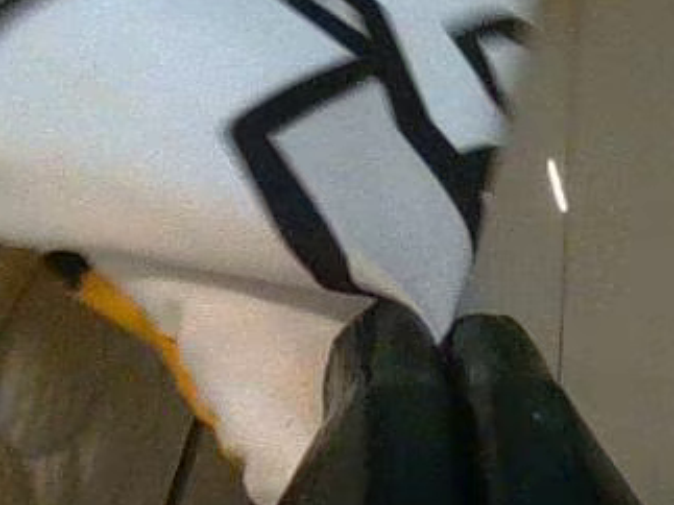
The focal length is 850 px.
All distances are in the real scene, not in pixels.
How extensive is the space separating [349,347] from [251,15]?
5.1cm

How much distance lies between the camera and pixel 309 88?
10.9 cm

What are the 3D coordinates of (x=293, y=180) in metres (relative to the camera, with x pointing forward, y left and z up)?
(0.100, 0.005, 0.008)

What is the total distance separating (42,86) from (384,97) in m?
0.04

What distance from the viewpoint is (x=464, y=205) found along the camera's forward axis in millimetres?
112

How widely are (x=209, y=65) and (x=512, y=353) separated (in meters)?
0.05

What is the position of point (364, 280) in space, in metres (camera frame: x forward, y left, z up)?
(0.099, -0.003, -0.003)

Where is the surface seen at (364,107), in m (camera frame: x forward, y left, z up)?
(0.111, -0.004, 0.019)

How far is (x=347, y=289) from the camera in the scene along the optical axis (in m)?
0.10

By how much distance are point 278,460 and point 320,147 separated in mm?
38

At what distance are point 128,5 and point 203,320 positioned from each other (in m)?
0.04

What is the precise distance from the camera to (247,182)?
0.324 feet

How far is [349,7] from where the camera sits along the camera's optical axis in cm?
12.5

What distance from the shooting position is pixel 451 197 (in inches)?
4.37

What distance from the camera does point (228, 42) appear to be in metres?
0.11

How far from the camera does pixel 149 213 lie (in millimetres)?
104

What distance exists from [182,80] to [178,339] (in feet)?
0.11

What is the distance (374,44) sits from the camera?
12.1cm
